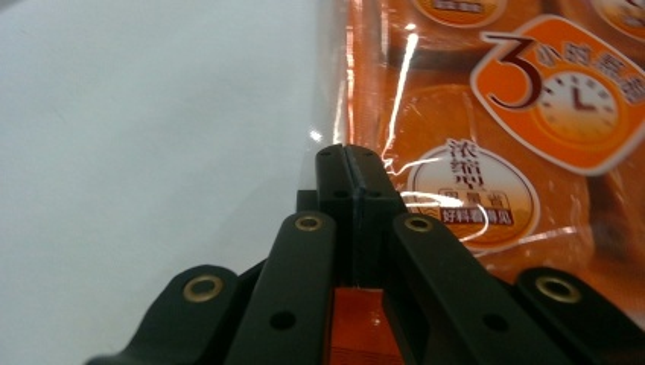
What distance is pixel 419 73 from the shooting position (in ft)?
0.35

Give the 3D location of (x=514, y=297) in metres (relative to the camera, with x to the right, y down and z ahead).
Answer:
(0.036, 0.021, 0.061)

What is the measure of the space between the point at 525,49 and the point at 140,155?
0.452 feet

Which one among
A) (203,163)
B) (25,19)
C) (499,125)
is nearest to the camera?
(499,125)

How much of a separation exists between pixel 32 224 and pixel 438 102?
0.14 meters

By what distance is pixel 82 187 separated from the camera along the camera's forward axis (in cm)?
11.7

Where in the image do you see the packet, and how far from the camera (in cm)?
(487, 114), 10.2 cm

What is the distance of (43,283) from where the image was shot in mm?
104

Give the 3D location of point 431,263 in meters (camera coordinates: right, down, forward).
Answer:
(0.021, 0.016, 0.064)

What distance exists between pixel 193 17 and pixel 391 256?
0.452 ft

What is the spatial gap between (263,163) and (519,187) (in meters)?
0.08

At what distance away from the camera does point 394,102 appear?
10.6 cm

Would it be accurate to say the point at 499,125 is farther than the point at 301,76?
No

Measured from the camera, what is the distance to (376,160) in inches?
3.89

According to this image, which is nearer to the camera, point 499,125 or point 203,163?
point 499,125

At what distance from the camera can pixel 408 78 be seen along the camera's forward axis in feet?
0.35

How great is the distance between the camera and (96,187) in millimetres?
117

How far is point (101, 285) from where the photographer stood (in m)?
0.10
